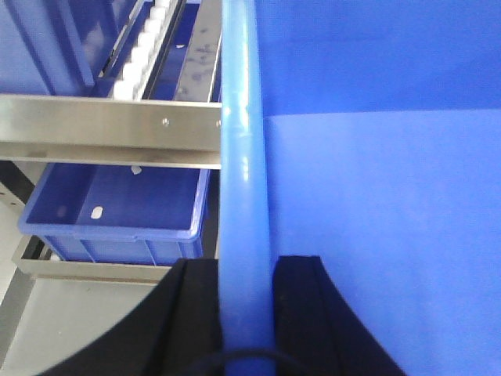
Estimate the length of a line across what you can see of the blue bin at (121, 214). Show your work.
Actual size ≈ 37.8 cm
Opposite edges: (24, 210), (203, 218)
Size in pixels = √((203 - 24)² + (218 - 210)²) = 179 px
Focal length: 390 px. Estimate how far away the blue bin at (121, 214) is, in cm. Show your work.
Distance = focal length · actual size / size in pixels = 390 · 37.8 / 179 = 82.4 cm
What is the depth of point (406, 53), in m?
0.261
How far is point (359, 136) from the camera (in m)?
0.310
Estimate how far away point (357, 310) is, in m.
0.269
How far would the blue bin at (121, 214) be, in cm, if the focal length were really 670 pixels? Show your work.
Distance = focal length · actual size / size in pixels = 670 · 37.8 / 179 = 141.5 cm
